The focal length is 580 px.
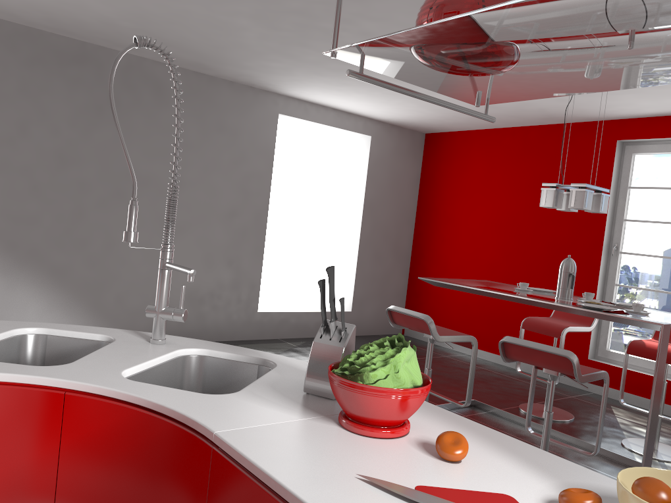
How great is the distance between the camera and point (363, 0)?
3.34 meters

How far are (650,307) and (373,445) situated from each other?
5.00 meters

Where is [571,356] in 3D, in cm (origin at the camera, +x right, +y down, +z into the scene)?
(108, 48, 266)

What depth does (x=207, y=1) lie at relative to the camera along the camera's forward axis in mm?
3634

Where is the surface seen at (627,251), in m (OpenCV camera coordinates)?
(2.75, 0.00, 5.50)

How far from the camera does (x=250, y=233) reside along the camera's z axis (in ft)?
19.9

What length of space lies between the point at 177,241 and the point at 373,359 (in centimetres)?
463

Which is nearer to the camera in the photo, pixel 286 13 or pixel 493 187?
pixel 286 13

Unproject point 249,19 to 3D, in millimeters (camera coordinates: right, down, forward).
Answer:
(-568, -1539, 3874)

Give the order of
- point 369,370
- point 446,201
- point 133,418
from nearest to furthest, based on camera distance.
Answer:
1. point 369,370
2. point 133,418
3. point 446,201

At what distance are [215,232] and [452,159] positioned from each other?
3.05m

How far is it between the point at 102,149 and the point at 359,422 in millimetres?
4529

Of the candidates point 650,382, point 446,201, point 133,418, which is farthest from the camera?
point 446,201

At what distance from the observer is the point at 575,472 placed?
3.76ft

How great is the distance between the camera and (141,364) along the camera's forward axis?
61.9 inches

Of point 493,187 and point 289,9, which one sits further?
point 493,187

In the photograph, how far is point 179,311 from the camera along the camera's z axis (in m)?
1.81

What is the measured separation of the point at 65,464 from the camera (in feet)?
4.49

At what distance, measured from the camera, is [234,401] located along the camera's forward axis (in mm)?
1347

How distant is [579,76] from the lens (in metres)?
1.05

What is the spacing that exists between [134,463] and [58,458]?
0.21 metres

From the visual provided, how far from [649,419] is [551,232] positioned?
328 cm

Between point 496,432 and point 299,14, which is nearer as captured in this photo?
point 496,432
